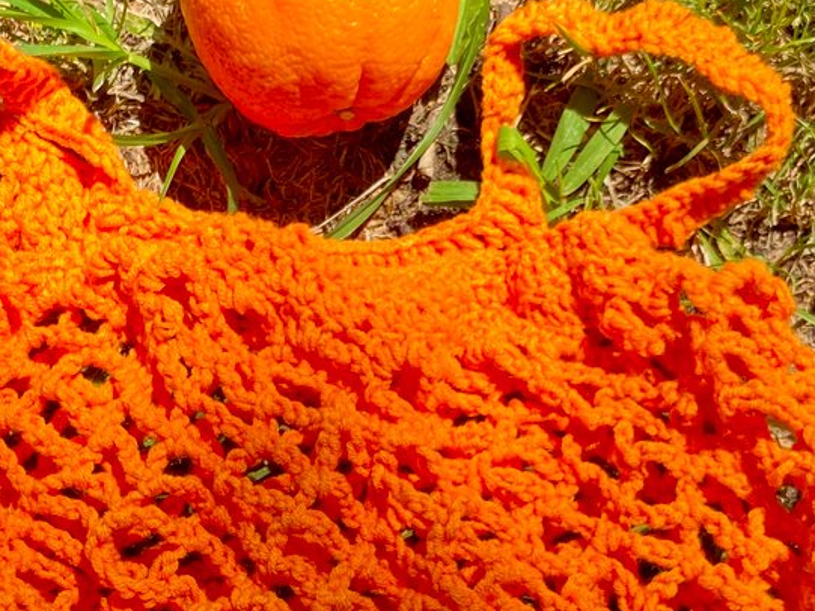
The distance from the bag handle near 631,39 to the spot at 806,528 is one hundred forty millimetres.
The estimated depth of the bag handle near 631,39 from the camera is five hundred forty-two millimetres.
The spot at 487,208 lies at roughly five hundred fifty-two millimetres from the camera.
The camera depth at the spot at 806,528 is five hundred twenty-eight millimetres.
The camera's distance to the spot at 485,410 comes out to five hundred forty millimetres.
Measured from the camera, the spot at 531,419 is five hundred forty-three millimetres away.
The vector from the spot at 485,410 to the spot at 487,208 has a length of fifty-seven millimetres.
